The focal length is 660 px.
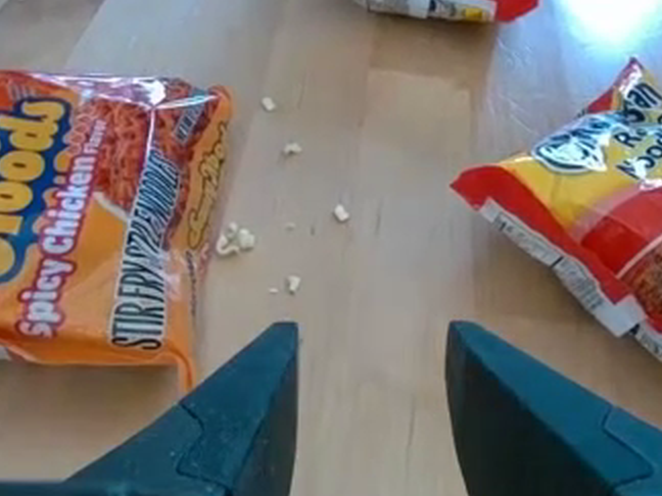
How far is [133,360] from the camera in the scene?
177 millimetres

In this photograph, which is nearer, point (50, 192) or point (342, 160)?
point (50, 192)

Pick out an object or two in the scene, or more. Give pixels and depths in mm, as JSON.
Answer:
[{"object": "orange spicy-chicken packet", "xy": [27, 225], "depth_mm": 189}]

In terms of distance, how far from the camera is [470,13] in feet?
1.055

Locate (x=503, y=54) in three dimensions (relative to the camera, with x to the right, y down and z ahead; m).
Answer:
(0.085, -0.096, 0.329)

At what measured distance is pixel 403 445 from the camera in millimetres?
199

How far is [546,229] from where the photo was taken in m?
0.217

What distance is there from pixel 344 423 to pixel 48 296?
93 mm

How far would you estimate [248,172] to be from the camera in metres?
0.264

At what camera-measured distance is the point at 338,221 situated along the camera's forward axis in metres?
0.252

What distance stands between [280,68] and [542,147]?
0.441 ft

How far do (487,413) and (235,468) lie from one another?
3.9 centimetres

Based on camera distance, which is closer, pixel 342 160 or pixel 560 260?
pixel 560 260

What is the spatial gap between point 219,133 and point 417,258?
0.291ft

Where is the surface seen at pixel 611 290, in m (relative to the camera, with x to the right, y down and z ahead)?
(0.088, 0.013, 0.211)

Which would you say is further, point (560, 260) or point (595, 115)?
point (595, 115)

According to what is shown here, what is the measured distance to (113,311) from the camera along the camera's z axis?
17.9 cm

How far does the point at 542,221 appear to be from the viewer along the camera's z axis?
216 mm
